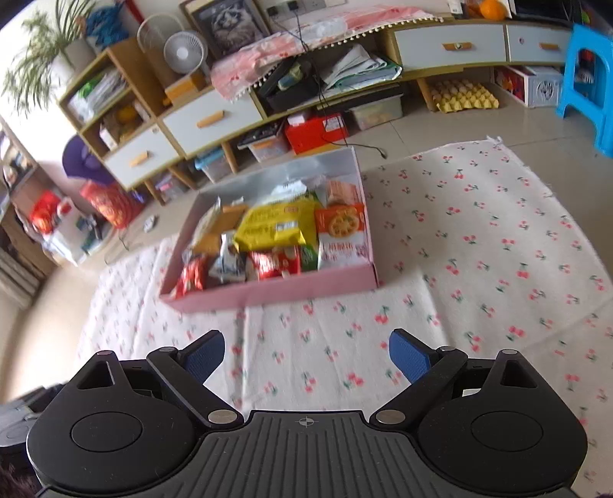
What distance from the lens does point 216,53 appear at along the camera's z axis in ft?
3.013

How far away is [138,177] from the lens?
3.635 feet

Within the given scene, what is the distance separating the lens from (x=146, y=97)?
33.16 inches

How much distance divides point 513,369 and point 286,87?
1013mm

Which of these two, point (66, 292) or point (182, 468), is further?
point (66, 292)

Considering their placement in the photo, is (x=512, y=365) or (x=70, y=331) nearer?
(x=512, y=365)

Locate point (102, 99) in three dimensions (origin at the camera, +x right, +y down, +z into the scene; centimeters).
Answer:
(-81.4, -65.5, 76.9)

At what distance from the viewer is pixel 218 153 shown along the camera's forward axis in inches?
43.85

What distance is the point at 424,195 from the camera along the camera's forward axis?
12.67 inches

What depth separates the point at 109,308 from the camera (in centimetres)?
42.3

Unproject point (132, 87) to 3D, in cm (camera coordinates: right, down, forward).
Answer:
(-65.8, -66.6, 77.4)

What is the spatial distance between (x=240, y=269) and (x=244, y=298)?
3.1cm

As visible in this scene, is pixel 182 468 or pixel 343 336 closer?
pixel 182 468

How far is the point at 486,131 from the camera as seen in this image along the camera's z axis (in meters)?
0.805

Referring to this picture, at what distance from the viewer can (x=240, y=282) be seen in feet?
0.958

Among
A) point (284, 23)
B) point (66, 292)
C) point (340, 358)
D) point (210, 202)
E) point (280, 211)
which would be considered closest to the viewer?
point (340, 358)

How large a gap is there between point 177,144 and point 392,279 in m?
1.080

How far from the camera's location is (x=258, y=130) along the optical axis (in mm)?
1034

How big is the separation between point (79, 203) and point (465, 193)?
6.451 feet

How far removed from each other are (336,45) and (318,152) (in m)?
0.424

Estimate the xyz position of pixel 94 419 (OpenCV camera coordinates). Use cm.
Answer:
(-4.9, 3.5, 4.4)

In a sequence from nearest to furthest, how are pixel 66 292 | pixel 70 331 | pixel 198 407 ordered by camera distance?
pixel 198 407 → pixel 70 331 → pixel 66 292

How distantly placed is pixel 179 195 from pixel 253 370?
1.243 meters
